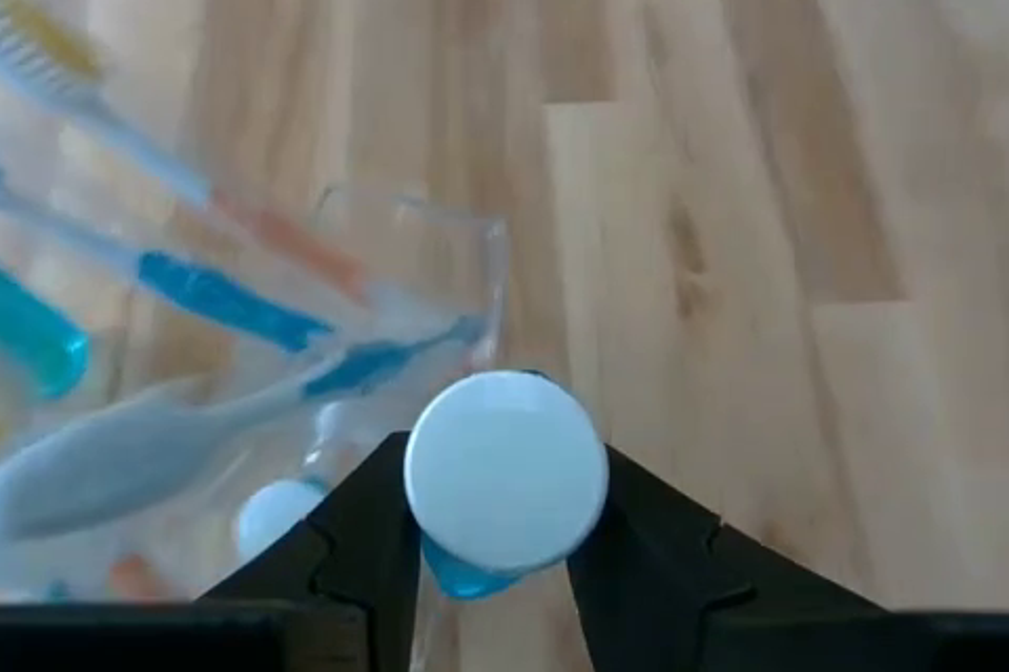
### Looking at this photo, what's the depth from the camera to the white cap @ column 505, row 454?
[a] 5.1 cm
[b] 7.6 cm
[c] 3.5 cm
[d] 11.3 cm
[b] 7.6 cm

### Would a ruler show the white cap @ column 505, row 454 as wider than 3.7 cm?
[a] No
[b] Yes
[a] No

